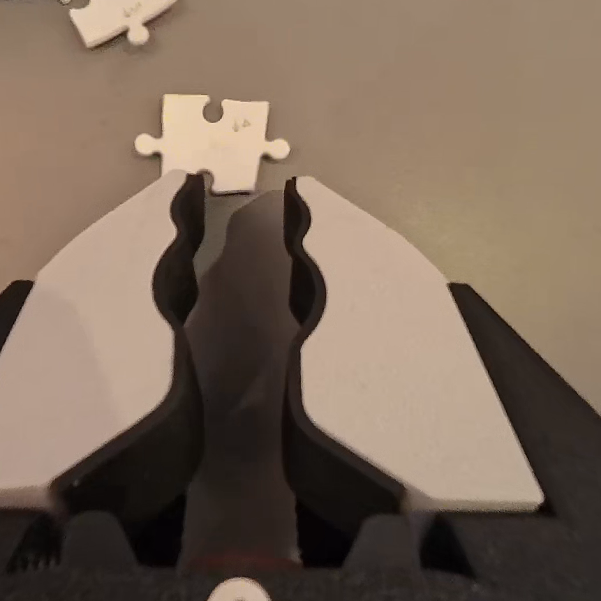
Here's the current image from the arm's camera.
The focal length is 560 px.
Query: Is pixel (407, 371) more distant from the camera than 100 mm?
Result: nope
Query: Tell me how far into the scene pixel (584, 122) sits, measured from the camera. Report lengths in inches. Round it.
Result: 6 in
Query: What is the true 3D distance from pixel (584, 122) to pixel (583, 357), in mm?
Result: 65 mm
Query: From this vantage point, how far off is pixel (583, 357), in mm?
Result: 160 mm
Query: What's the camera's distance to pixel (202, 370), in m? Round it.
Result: 0.14 m
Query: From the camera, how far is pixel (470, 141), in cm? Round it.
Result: 16 cm
